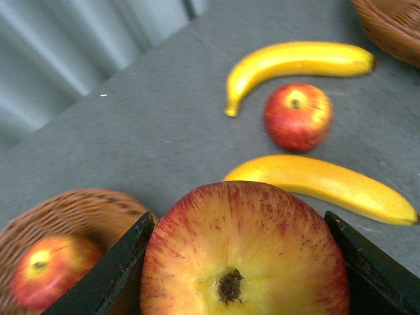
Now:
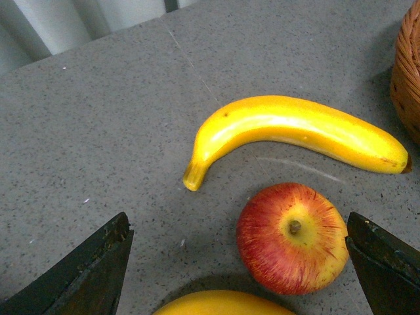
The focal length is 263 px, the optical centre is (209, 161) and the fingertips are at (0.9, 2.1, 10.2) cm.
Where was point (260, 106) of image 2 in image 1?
[265, 53]
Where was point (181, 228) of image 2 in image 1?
[230, 140]
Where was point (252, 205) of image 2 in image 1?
[268, 100]
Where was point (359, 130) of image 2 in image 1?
[334, 49]
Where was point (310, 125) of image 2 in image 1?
[300, 56]
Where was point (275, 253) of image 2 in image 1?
[285, 116]
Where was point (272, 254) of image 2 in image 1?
[283, 117]
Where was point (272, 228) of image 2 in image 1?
[280, 105]
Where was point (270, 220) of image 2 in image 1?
[278, 101]
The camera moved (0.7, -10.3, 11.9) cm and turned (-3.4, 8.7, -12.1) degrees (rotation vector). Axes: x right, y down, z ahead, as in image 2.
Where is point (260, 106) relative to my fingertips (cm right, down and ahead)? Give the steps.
Same point in image 1: (265, 53)
Lens distortion: small
Corrected for the turn = (265, 53) rotated by (3.4, -8.7, 12.1) degrees = (248, 48)
Disparity in y = 48 - 106 = -58 px
Pixels from centre = 48 - 161 = -113 px
Depth = (focal length · move down - pixels from centre · move ahead) / disparity = (263 · (-10.3) - (-113) · 11.9) / (-58) = (-2708.9 - (-1344.7)) / (-58) = -1364.2 / (-58) = 23.5 cm
Right of the camera = (x - centre x) · depth / focal length = (260 - 209) · 23.5 / 263 = 4.6 cm
Down from the camera = (y - centre y) · depth / focal length = (106 - 161) · 23.5 / 263 = -4.9 cm
From the fingertips = (right, down, depth) - fingertips = (4.6, -4.9, 23.5) - (0.9, 2.1, 10.2) = (3.7, -7.0, 13.3) cm
Between the fingers? no
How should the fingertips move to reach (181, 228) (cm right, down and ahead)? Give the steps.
Same point in image 1: (230, 140)
Lens distortion: small
Corrected for the turn = (230, 140) rotated by (3.4, -8.7, 12.1) degrees = (196, 125)
Disparity in y = 125 - 228 = -103 px
Pixels from centre = 125 - 161 = -36 px
Depth = (focal length · move down - pixels from centre · move ahead) / disparity = (263 · (-10.3) - (-36) · 11.9) / (-103) = (-2708.9 - (-428.4)) / (-103) = -2280.5 / (-103) = 22.1 cm
Right of the camera = (x - centre x) · depth / focal length = (181 - 209) · 22.1 / 263 = -2.4 cm
Down from the camera = (y - centre y) · depth / focal length = (228 - 161) · 22.1 / 263 = 5.6 cm
From the fingertips = (right, down, depth) - fingertips = (-2.4, 5.6, 22.1) - (0.9, 2.1, 10.2) = (-3.3, 3.5, 11.9) cm
Between the fingers? no
